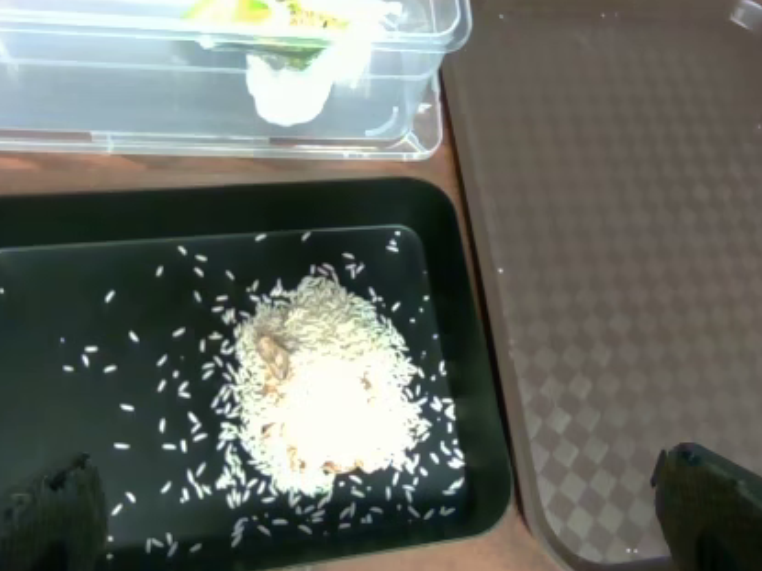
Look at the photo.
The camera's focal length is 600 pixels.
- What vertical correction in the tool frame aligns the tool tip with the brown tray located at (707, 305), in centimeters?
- Down 11.3 centimeters
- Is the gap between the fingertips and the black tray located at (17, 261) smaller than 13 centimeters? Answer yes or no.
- No
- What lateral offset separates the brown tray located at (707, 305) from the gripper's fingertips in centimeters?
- Right 21.0 centimeters
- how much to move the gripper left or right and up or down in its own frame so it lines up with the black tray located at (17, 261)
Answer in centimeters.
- Left 19.2 centimeters, down 6.4 centimeters
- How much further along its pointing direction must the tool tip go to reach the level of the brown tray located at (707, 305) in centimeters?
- 25.6 centimeters
